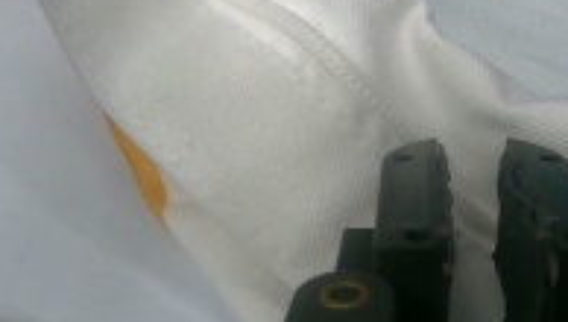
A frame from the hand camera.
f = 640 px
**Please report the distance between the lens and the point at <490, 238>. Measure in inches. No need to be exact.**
4

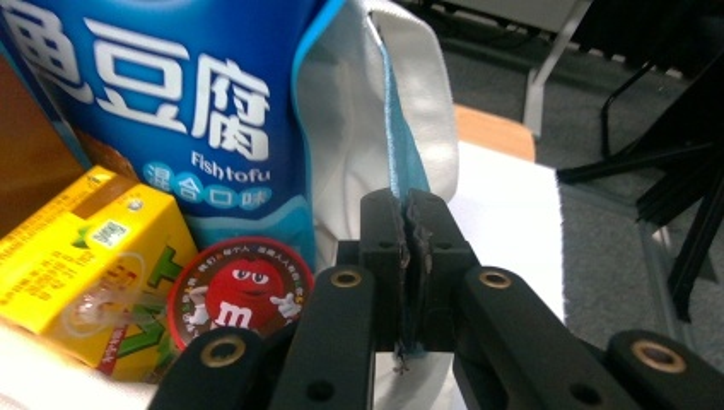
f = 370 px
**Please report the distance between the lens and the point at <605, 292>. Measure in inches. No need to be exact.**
40

